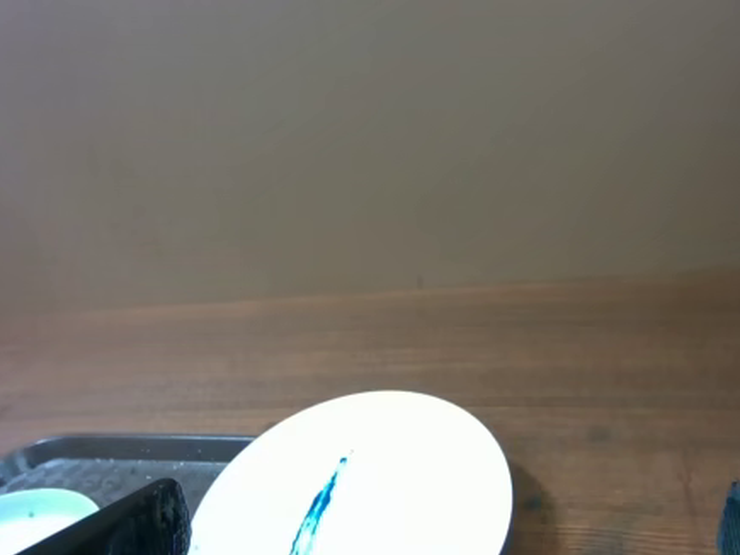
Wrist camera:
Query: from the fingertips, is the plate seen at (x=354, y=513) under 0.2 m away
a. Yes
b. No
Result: b. No
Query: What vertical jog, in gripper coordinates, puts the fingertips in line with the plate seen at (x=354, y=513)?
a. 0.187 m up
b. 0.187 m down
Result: b. 0.187 m down
